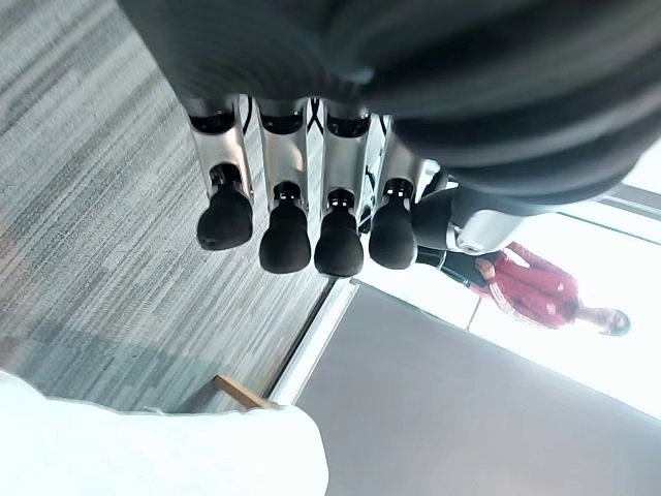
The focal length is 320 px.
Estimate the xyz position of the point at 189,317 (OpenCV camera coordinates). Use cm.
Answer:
(-44.1, 15.2, 96.7)

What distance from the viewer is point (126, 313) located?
78.8 centimetres

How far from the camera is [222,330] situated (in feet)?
3.699

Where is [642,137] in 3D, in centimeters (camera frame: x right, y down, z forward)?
(5.4, -2.3, 5.7)

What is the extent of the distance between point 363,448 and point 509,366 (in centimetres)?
93.5

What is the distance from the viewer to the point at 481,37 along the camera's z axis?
1.91 inches

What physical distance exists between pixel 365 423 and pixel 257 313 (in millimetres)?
942

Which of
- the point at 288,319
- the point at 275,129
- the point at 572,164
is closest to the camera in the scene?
the point at 572,164

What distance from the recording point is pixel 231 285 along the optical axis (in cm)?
107.7

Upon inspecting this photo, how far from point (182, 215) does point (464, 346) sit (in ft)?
5.529

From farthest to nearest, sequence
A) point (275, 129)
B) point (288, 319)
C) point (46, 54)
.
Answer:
point (288, 319)
point (46, 54)
point (275, 129)

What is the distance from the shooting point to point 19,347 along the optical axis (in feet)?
2.028

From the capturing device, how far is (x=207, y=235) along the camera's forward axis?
0.127m

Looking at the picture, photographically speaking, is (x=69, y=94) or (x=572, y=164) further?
(x=69, y=94)

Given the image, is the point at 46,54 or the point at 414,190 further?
the point at 46,54

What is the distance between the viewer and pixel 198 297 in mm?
970

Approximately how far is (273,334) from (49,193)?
3.269ft

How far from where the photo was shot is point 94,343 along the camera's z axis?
29.40 inches

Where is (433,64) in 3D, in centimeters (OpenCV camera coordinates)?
(1.6, -3.4, 5.4)

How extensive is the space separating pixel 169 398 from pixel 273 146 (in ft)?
3.722

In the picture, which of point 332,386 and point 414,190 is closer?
point 414,190

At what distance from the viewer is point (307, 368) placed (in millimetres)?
1858

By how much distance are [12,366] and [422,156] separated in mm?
872
